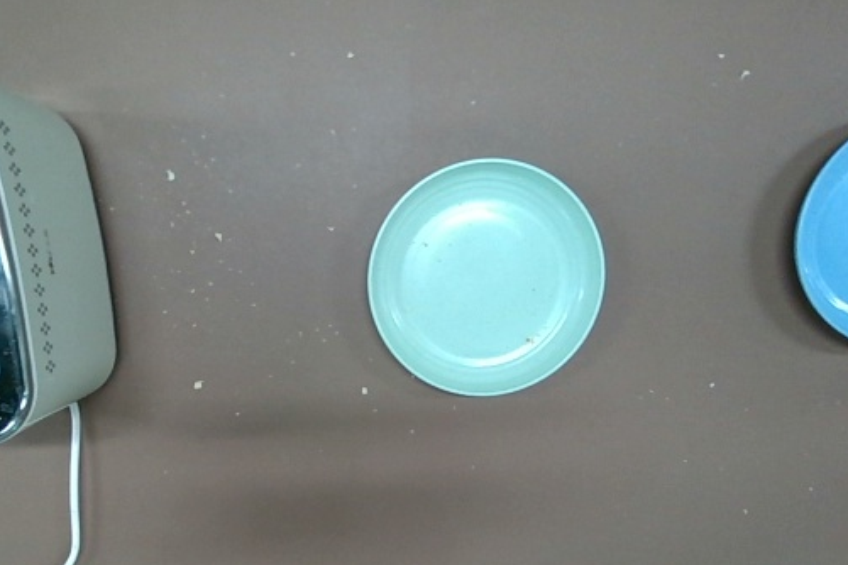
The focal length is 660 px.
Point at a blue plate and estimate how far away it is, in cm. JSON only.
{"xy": [486, 266], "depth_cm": 56.5}
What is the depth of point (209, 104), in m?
0.552
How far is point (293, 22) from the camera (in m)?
0.537
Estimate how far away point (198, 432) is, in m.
0.608
